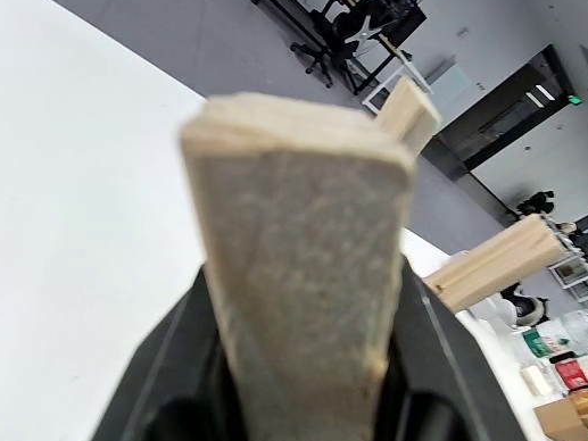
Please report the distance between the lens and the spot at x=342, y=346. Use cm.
5.5

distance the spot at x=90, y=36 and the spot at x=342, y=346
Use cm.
49.8

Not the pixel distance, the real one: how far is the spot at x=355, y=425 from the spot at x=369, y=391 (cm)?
0.9

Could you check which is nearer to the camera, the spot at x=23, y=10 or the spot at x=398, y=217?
spot at x=398, y=217

